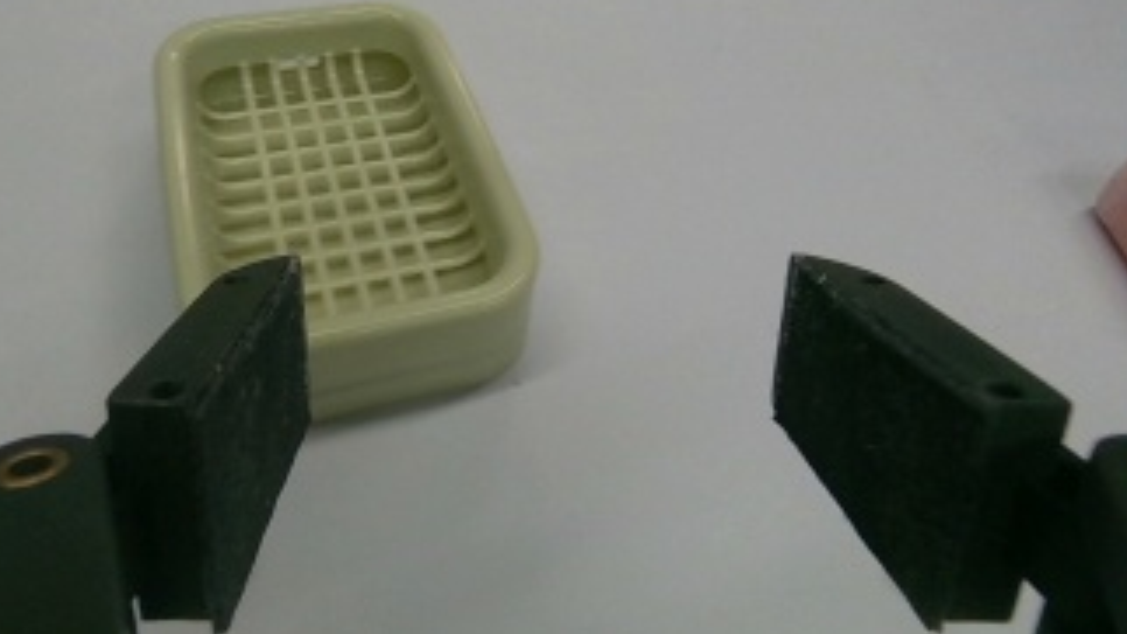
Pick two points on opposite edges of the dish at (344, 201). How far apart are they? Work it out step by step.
Physical size: about 8.3 cm
Edge pixels: (174, 232), (514, 192)
Size in the image = sqrt((514 - 174)^2 + (232 - 192)^2) = 342 px
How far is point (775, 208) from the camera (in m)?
0.243
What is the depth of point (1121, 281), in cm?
23.6
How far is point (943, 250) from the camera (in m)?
0.238
